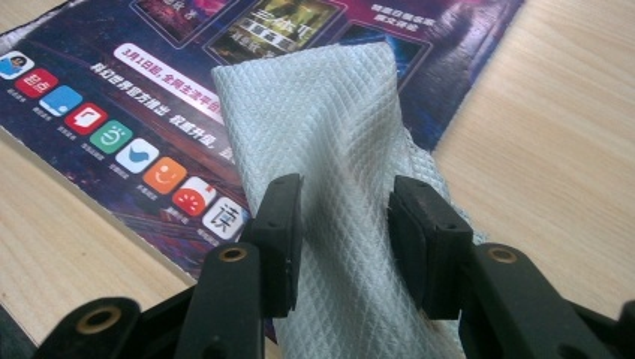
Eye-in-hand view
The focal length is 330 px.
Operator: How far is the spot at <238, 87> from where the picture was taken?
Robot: approximately 112 millimetres
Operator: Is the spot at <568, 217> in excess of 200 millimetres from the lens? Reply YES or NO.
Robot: NO
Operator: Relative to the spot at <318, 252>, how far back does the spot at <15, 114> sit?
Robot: approximately 40 millimetres
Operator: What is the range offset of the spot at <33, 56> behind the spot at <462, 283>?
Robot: approximately 74 millimetres
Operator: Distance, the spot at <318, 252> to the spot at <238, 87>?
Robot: approximately 62 millimetres
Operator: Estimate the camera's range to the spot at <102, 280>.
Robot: approximately 109 millimetres
